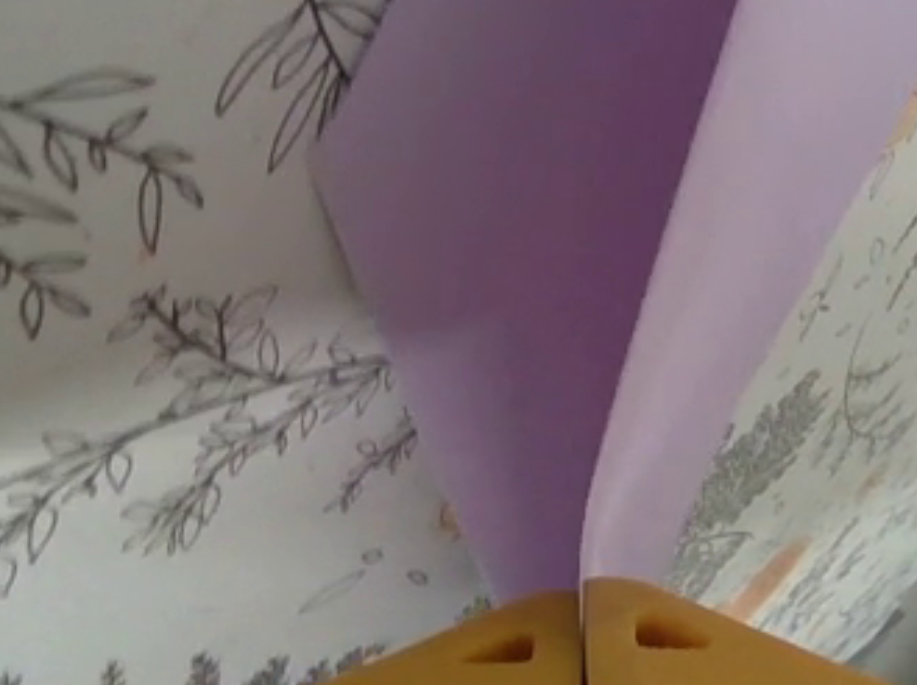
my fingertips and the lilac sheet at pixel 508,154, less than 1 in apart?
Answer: No.
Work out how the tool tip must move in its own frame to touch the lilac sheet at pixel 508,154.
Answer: Left: 0.3 in, then up: 1.5 in, then forward: 0.7 in.
